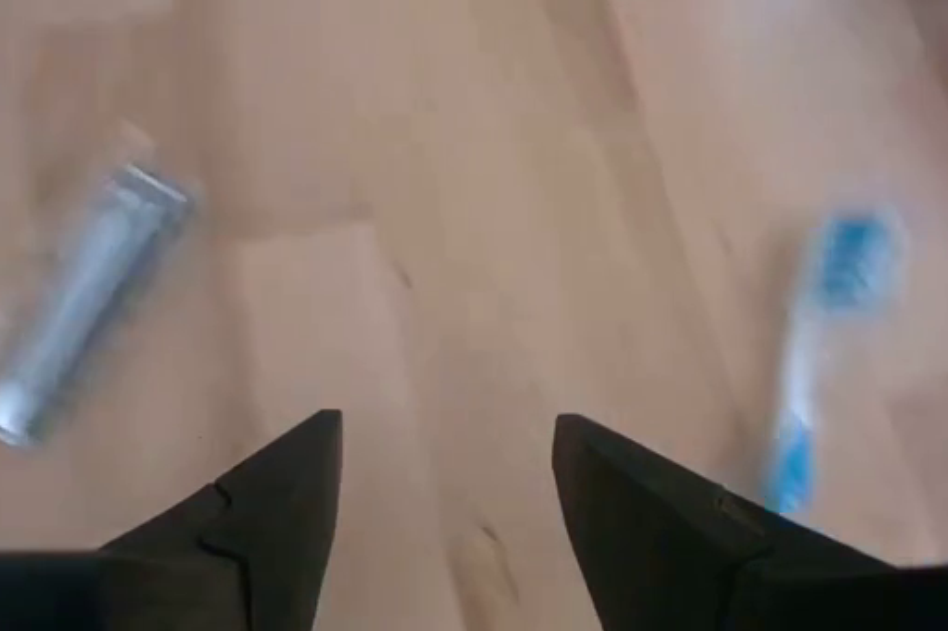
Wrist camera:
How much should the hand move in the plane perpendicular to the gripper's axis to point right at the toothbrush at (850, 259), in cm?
11.6 cm right; 1.5 cm up
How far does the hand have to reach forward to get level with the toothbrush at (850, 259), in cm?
7.0 cm
